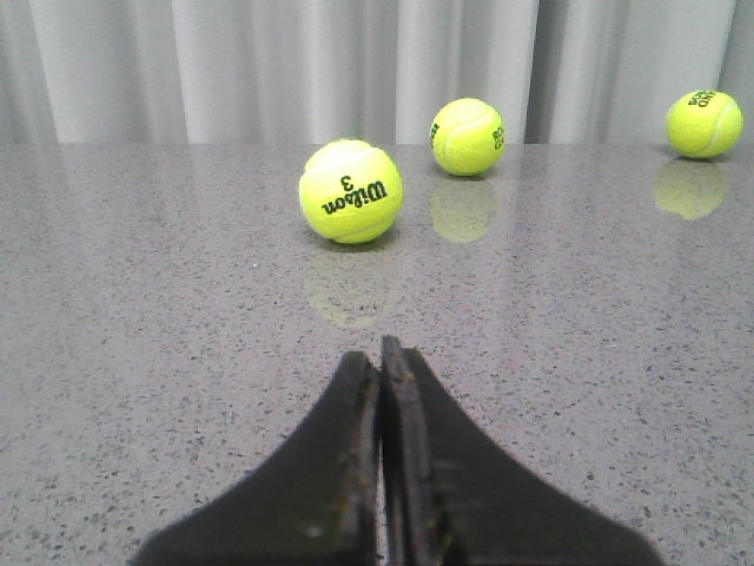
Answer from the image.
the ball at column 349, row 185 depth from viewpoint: 35 cm
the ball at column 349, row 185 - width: 6 cm
